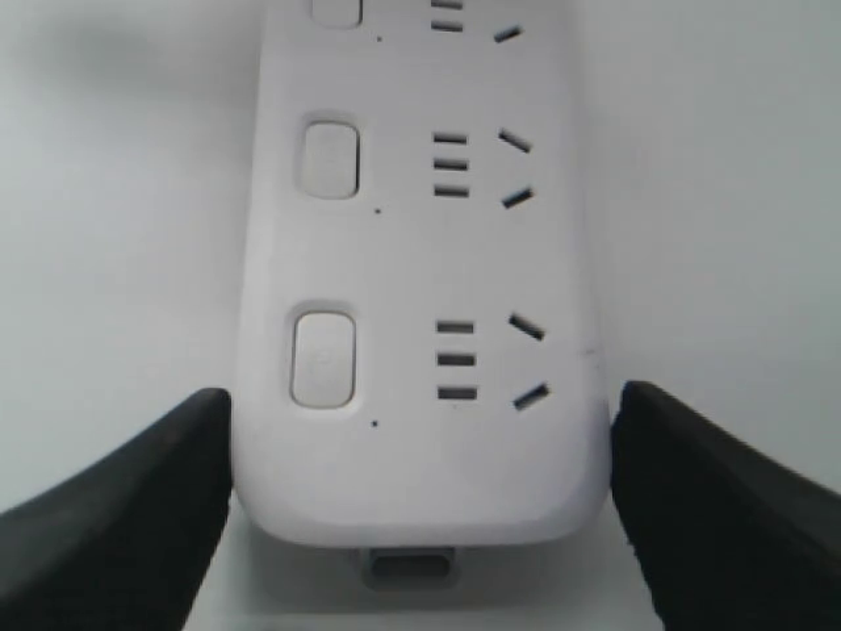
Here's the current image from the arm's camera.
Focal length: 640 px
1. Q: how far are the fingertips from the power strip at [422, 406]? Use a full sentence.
The gap from the gripper tips to the power strip at [422, 406] is around 1.0 cm.
